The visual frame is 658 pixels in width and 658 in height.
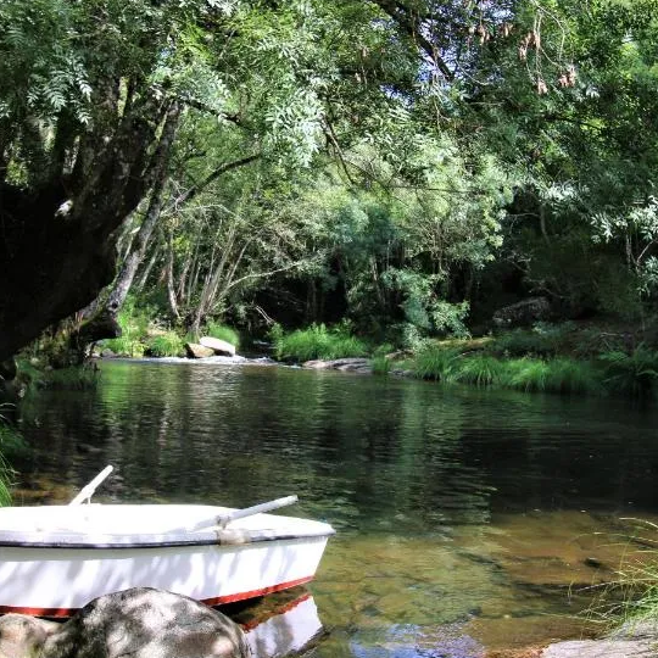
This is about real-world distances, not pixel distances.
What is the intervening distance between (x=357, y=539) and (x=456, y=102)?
4.34m

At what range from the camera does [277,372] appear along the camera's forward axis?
93.3 feet

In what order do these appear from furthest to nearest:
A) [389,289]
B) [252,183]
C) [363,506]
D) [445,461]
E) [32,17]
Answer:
[389,289], [252,183], [445,461], [363,506], [32,17]

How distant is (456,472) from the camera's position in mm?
11396

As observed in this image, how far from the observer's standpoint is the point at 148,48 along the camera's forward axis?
631 centimetres

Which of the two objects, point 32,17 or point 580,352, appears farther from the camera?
point 580,352

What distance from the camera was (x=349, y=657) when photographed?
17.2ft

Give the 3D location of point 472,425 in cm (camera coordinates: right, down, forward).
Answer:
(278, 188, 1622)

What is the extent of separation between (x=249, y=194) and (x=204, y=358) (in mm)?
6774

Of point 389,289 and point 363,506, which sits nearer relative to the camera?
point 363,506

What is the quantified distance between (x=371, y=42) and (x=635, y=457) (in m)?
8.18

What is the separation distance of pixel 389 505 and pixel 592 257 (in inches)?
582

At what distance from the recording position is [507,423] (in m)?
16.8

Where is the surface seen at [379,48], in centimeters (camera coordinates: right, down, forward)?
(51, -283, 840)

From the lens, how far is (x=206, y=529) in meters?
5.55

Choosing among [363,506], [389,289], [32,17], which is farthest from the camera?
[389,289]

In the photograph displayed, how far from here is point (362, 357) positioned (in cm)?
3295

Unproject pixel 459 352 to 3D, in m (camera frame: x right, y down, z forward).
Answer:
(4.53, 0.82, 28.92)

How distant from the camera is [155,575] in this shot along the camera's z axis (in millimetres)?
5300

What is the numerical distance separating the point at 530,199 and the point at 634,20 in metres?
22.0

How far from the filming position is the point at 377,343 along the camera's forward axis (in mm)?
34364

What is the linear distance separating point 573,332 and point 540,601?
901 inches
